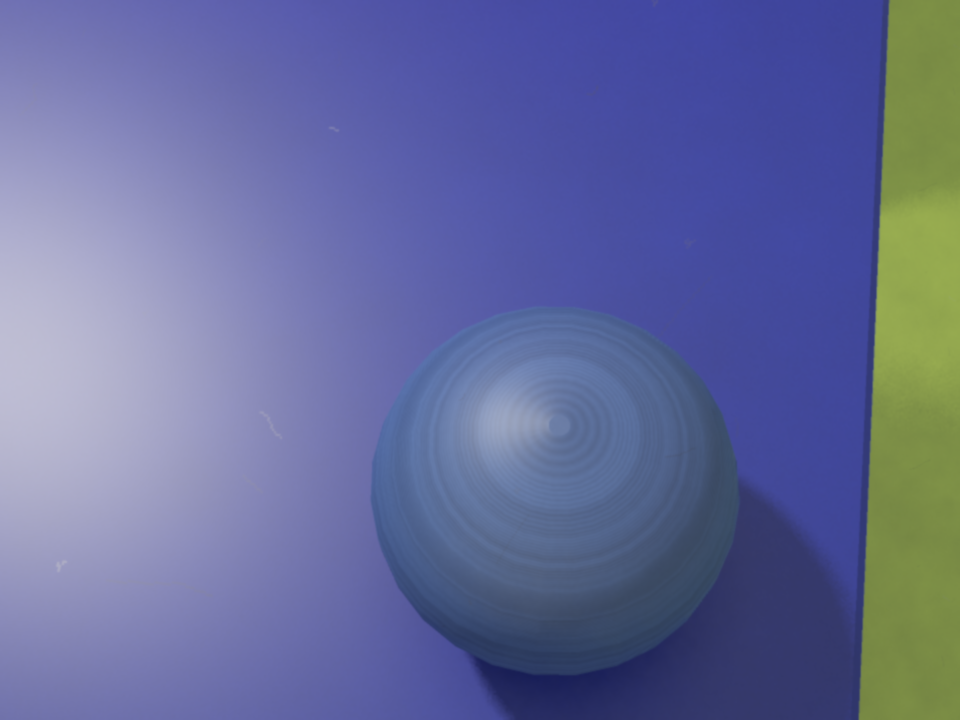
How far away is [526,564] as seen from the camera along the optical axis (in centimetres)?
21.6

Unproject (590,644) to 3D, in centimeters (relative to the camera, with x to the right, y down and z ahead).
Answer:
(1.8, 4.7, 22.5)

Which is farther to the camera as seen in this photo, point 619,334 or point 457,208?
point 457,208

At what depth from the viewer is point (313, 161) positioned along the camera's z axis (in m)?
0.315

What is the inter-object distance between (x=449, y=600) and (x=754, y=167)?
13.8 cm

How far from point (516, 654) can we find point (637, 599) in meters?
0.024

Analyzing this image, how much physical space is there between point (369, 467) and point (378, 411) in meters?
0.013

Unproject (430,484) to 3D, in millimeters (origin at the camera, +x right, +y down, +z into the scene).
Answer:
(-8, 20, 222)

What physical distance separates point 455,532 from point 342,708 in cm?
6.6

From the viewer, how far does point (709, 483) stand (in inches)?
8.89

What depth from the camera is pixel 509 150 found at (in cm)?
31.5

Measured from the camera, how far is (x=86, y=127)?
0.320 m

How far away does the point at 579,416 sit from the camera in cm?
21.8

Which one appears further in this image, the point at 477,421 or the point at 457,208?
the point at 457,208

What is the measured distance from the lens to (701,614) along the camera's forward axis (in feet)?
0.891

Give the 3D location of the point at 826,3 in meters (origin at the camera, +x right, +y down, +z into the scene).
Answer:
(0.084, -0.087, 0.329)

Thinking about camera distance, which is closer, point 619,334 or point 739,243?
point 619,334

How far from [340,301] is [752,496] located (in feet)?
0.324

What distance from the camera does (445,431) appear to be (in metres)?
0.223

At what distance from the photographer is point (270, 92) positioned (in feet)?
1.058

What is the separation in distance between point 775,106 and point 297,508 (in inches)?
5.70
